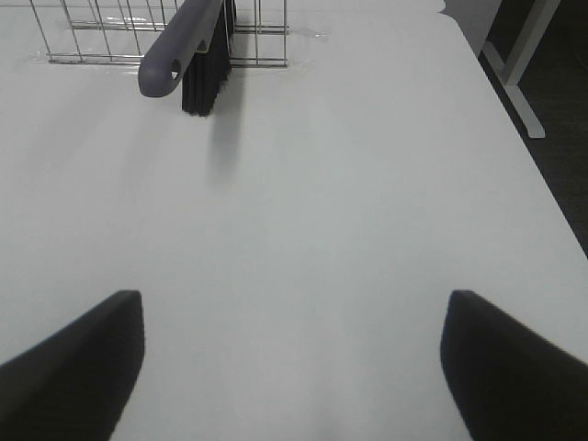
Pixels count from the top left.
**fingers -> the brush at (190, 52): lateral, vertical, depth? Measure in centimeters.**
Left by 8.1 cm, then up by 5.3 cm, then forward by 30.9 cm

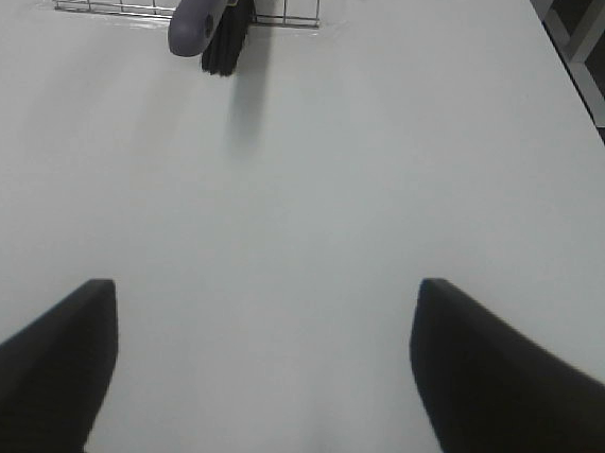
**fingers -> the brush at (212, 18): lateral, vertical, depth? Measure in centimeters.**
Left by 3.2 cm, then up by 4.4 cm, then forward by 30.2 cm

